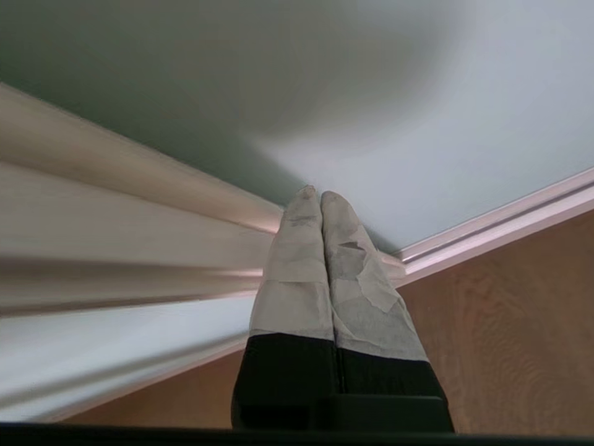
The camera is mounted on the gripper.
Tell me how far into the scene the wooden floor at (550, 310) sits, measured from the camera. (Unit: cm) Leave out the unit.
69.9
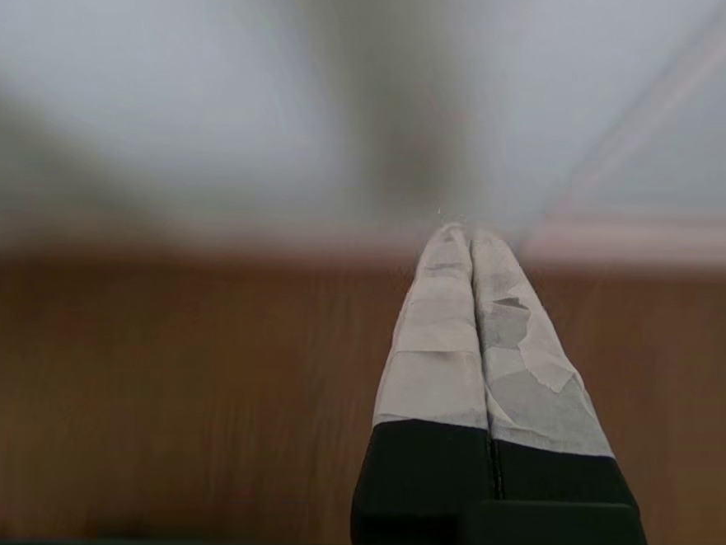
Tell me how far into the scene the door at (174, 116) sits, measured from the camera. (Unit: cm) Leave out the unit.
46.8
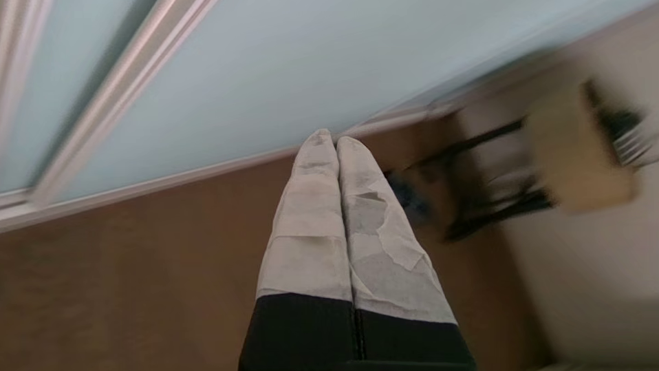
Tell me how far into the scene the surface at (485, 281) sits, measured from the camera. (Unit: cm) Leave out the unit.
187.2
